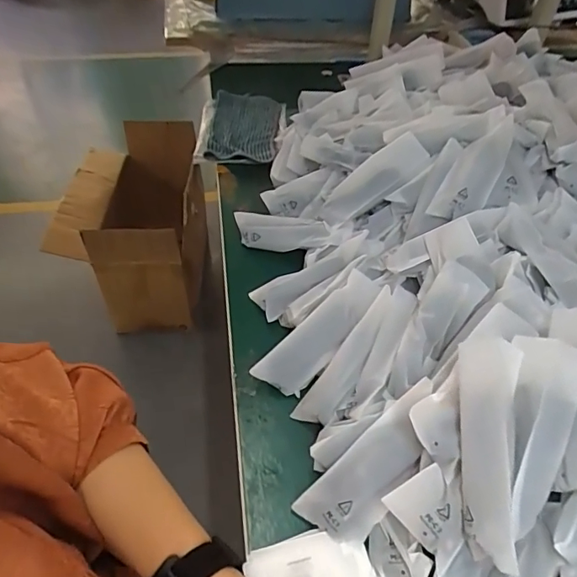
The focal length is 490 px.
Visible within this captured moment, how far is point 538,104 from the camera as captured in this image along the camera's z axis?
64.3cm

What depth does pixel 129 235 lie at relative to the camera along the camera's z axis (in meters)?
1.27

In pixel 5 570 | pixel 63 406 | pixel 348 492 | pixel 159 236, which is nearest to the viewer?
pixel 5 570

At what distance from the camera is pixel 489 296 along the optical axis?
0.47 metres

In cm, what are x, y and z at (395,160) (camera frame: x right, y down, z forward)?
(12.9, -15.5, 58.7)

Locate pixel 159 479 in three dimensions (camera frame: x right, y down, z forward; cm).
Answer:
(-9.7, 14.3, 36.4)

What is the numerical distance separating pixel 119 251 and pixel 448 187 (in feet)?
3.20

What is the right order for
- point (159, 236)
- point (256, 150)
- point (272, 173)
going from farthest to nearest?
point (159, 236)
point (256, 150)
point (272, 173)

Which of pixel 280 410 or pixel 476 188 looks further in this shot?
pixel 476 188

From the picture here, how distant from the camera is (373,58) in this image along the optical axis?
0.94m

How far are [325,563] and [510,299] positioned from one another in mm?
281

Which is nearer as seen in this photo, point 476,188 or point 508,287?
point 508,287

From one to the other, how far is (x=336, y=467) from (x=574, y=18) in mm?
1211

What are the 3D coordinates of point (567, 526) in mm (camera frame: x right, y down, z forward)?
(196, 167, 342)

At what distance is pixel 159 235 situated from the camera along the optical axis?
1.27m

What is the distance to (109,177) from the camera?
5.513ft

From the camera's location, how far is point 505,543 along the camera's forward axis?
32.6cm

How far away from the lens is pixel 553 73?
89.3cm

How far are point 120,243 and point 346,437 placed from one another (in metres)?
1.02

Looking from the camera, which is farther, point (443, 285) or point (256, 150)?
point (256, 150)

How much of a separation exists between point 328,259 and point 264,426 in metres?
0.20

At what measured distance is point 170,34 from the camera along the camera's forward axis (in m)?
1.21

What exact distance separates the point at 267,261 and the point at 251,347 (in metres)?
0.15
